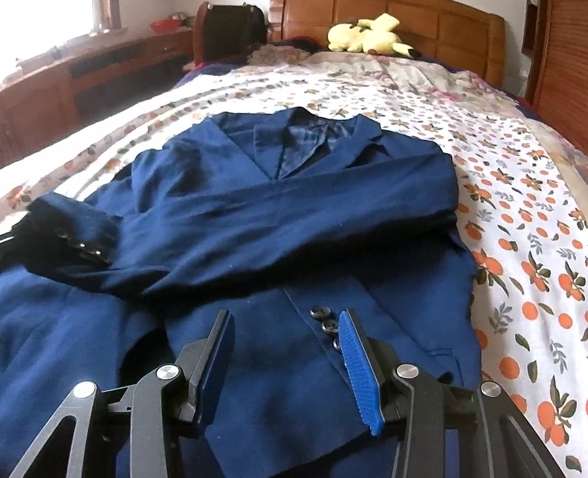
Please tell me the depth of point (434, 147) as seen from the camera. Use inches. 15.8 inches
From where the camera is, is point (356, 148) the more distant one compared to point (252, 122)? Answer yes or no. No
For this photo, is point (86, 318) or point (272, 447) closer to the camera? Point (272, 447)
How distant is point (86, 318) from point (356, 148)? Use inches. 15.6 inches
